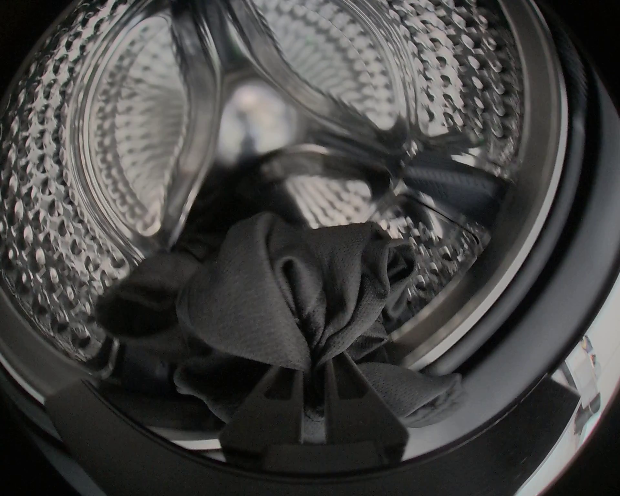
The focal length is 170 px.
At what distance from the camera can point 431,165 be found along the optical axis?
191 mm

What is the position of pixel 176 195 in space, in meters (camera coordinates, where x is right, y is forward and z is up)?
(-0.147, 0.152, 0.057)

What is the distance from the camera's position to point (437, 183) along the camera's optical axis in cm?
18.3

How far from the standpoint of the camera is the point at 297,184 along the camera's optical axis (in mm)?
209

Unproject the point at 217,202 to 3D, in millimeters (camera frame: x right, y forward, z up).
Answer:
(-105, 176, 52)

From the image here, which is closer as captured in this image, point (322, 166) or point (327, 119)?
point (327, 119)

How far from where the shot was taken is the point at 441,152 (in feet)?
0.642

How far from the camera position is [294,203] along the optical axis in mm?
227

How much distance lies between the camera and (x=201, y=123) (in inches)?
4.77

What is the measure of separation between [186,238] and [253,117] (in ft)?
0.521

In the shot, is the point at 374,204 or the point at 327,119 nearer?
the point at 327,119

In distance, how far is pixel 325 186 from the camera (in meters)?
0.234

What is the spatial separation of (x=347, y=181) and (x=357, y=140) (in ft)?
0.210

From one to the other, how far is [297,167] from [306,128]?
0.048 metres

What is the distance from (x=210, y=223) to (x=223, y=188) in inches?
1.92

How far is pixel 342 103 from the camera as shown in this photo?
0.169 metres

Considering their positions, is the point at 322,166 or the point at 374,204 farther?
the point at 374,204
